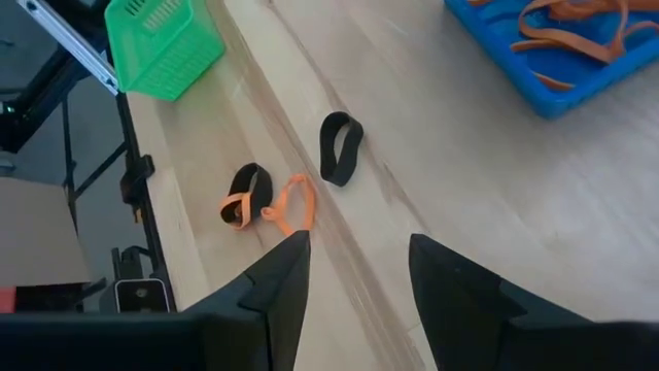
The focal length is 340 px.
To point right at the green basket at (163, 56), the image-frame shift for the gripper is up.
The separation between the fingertips and the black strip at (335, 171) measures 5.3 inches.
The lateral move that lines the hand up with the green basket at (163, 56) is 6.9 inches to the left.
In this image, the depth of the green basket at (163, 56) is roughly 12.8 inches.
